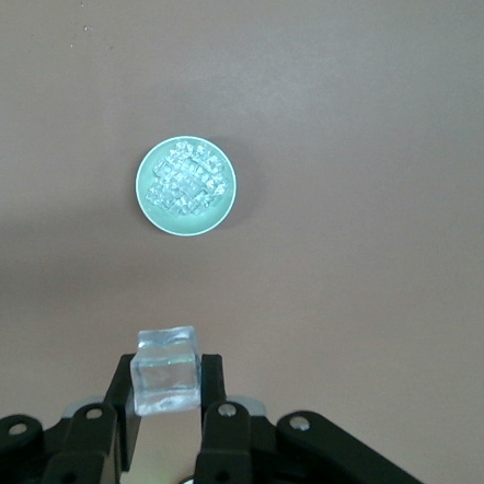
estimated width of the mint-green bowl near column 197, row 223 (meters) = 0.135
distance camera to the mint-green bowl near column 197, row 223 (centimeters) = 59.6
